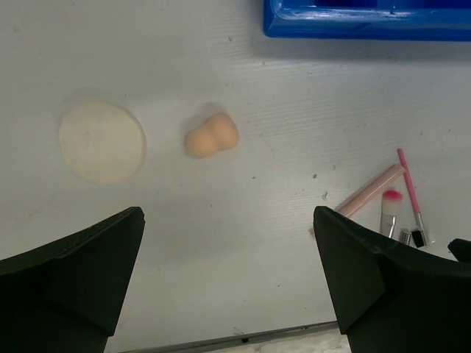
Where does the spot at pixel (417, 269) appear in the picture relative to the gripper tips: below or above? Below.
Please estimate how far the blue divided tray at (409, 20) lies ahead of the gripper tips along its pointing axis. About 143 mm.
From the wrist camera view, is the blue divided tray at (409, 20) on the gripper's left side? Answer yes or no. No.
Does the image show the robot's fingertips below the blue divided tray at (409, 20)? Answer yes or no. Yes.
